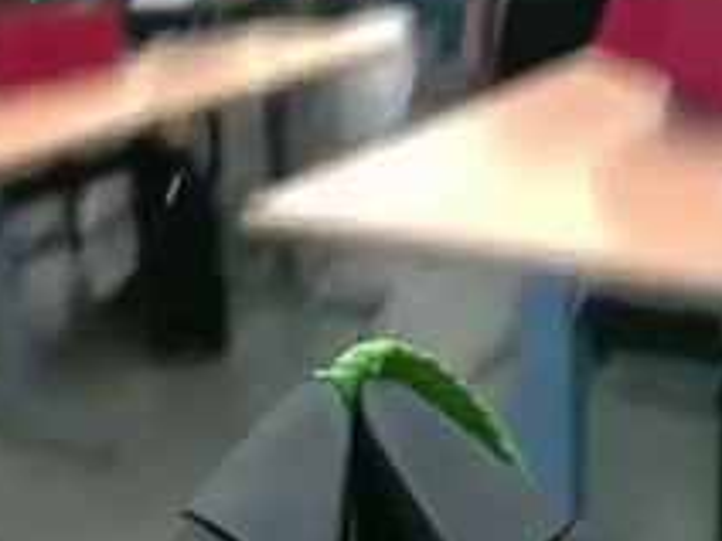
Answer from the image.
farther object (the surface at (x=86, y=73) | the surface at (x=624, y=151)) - The surface at (x=86, y=73)
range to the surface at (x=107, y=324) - 3.90 m
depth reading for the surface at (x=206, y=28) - 4.43 m
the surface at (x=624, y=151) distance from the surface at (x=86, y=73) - 2.16 m
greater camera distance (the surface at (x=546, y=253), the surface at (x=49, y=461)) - The surface at (x=49, y=461)
